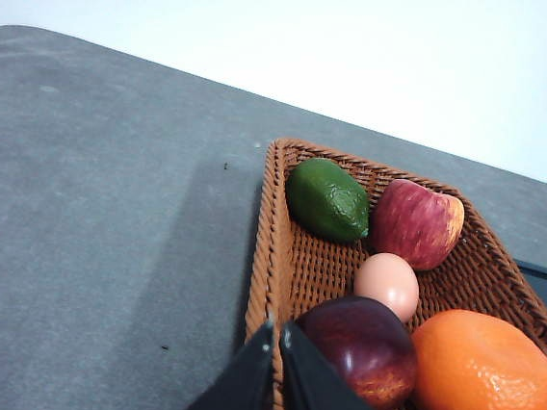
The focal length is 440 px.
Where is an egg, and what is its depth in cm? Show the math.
Location: (386, 279)
Edges: (361, 266), (418, 299)
Size in pixels = √((418 - 361)² + (299 - 266)²) = 66 px
True size ≈ 4.3 cm
Depth = focal length · true size / size in pixels = 440 · 4.3 / 66 = 28.7 cm
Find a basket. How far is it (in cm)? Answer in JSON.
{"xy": [302, 269], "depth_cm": 33.5}
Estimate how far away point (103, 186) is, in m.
0.36
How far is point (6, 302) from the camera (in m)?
0.24
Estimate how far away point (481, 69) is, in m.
0.67
